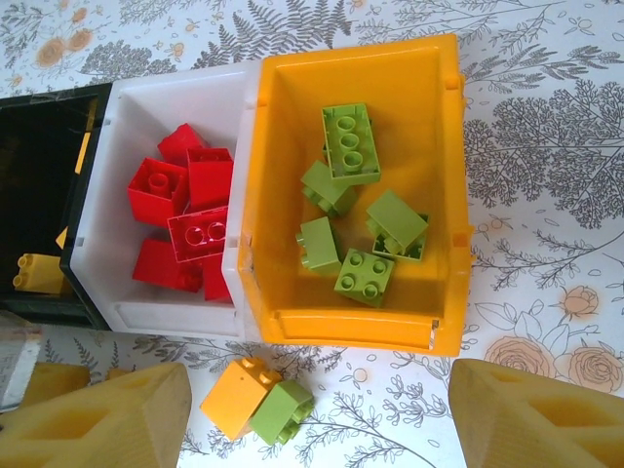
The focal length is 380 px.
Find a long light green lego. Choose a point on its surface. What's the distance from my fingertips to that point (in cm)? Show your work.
Where the fingertips would meet: at (319, 378), depth ≈ 9.3 cm
Long light green lego: at (393, 221), depth ≈ 21.7 cm
Ahead = object depth - fingertip depth = 21.7 - 9.3 = 12.4 cm
Right of the fingertips ≈ 4.3 cm
Down from the fingertips ≈ -4.2 cm
Total distance = √(ahead² + right² + down²) = √(12.4² + 4.3² + (-4.2)²) = 13.8 cm
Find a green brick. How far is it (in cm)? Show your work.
Location: (334, 199)
Edge pixels: (306, 172), (348, 209)
Size in the image = √((348 - 306)² + (209 - 172)²) = 56 px
Actual size ≈ 4.0 cm
Depth = focal length × actual size / size in the image = 380 × 4.0 / 56 = 27.1 cm
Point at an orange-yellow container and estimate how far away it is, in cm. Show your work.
Location: (408, 82)
Edge pixels: (348, 345), (370, 46)
Size in the image = √((370 - 348)² + (345 - 46)²) = 300 px
Actual size ≈ 17.7 cm
Depth = focal length × actual size / size in the image = 380 × 17.7 / 300 = 22.4 cm
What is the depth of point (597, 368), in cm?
22.0
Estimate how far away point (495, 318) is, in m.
0.241
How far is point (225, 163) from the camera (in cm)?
26.7
